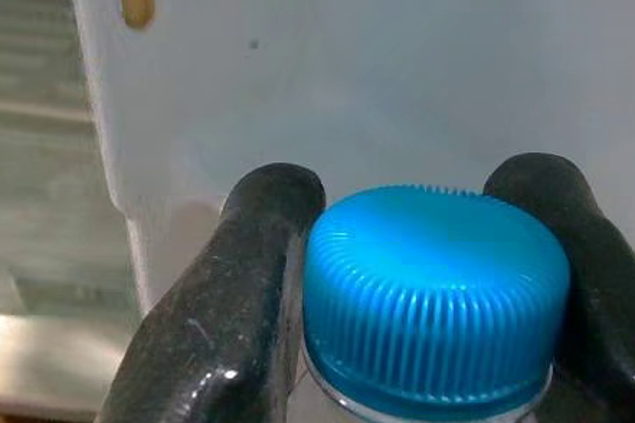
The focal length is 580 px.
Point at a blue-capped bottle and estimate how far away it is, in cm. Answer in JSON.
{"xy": [437, 288], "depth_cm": 5.9}
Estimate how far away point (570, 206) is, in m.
0.080
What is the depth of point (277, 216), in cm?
7.6
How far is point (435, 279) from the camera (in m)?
0.060
